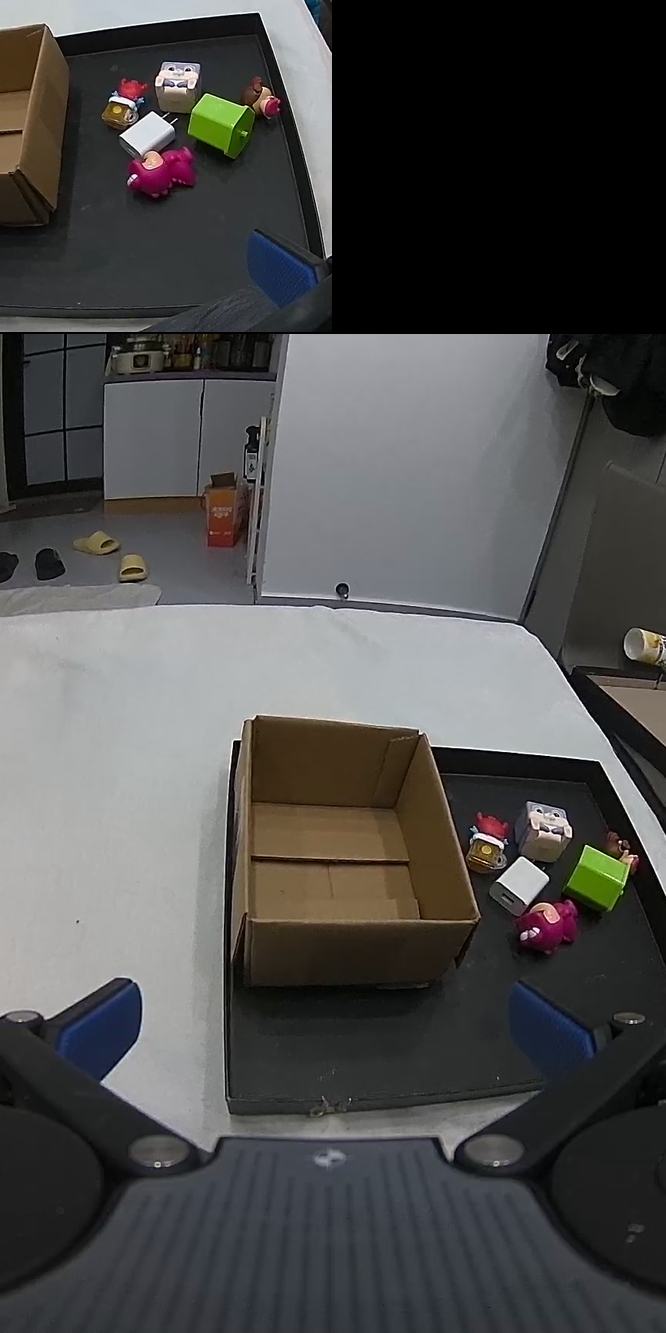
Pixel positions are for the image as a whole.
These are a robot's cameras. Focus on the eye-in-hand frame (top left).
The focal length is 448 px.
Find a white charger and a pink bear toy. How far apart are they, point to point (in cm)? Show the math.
White charger: at (147, 134), depth ≈ 44.0 cm
Pink bear toy: at (162, 172), depth ≈ 40.0 cm
Difference in the image plane ≈ 3.4 cm
Depth difference = 44.0 − 40.0 = 4.0 cm
Distance = √(difference in the image plane² + depth difference²) = √(3.4² + 4.0²) = 5.2 cm
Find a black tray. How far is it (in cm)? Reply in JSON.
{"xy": [148, 254], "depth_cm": 38.0}
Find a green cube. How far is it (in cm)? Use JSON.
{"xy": [220, 124], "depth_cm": 39.8}
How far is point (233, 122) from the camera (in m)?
0.392
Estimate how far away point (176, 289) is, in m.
0.354
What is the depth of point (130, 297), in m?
0.357
